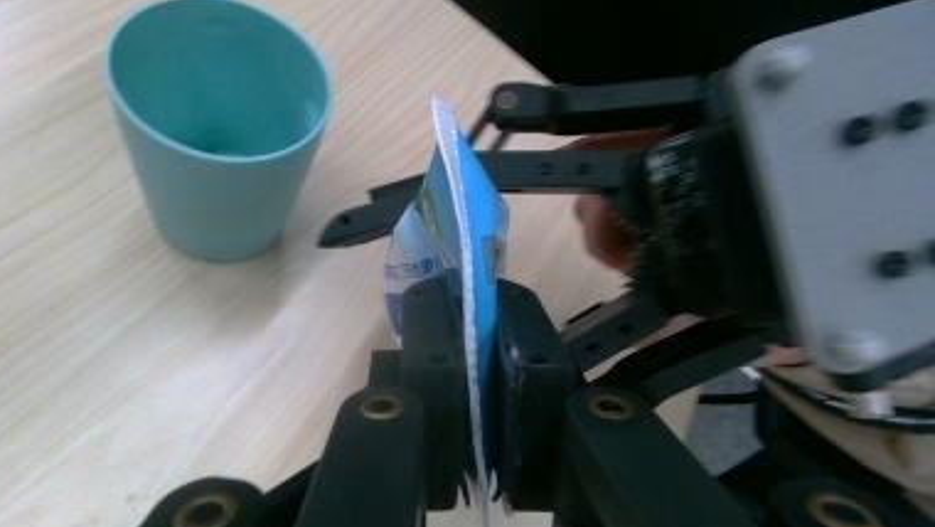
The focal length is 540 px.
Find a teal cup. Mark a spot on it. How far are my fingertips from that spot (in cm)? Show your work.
Where the fingertips would meet: pixel (459, 323), depth ≈ 11.4 cm
Teal cup: pixel (215, 72), depth ≈ 26.1 cm
Ahead = object depth - fingertip depth = 26.1 - 11.4 = 14.7 cm
Right of the fingertips ≈ -10.7 cm
Down from the fingertips ≈ -11.3 cm
Total distance = √(ahead² + right² + down²) = √(14.7² + (-10.7)² + (-11.3)²) = 21.4 cm
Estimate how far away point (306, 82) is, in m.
0.247
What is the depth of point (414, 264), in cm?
12.3
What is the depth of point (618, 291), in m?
0.385
